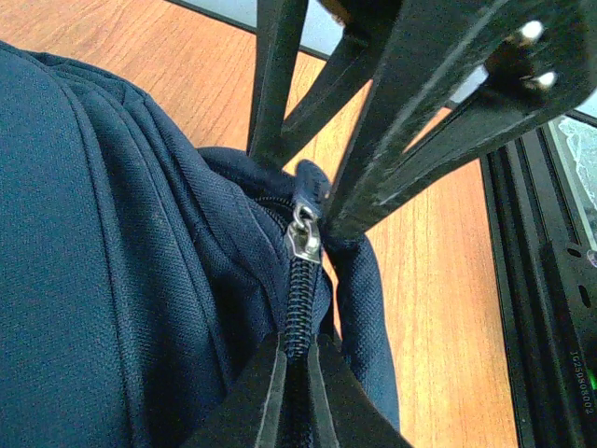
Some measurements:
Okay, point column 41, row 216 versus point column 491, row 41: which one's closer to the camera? Point column 491, row 41.
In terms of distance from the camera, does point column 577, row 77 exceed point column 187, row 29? nope
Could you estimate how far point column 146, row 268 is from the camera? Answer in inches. 4 in, roughly.
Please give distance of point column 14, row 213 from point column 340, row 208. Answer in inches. That's roughly 3 in.
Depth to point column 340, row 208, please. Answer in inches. About 4 in from the camera.
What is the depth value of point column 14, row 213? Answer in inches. I'd say 4 in.
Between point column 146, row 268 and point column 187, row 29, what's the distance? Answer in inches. The distance is about 11 in.
